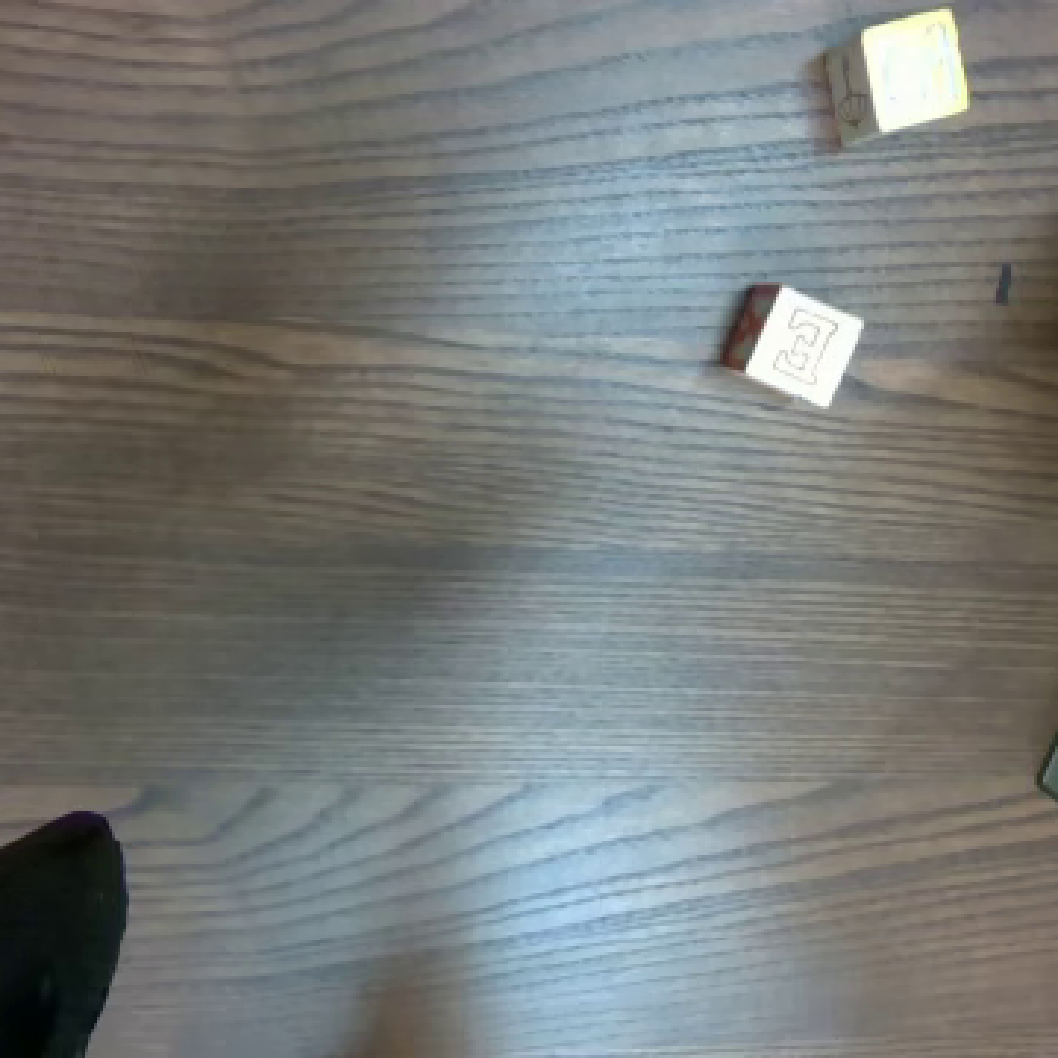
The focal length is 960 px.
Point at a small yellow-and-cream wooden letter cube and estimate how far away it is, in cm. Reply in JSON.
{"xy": [891, 72], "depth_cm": 28.4}
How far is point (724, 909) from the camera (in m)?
0.382
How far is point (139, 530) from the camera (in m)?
0.314
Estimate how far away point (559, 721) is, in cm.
35.2
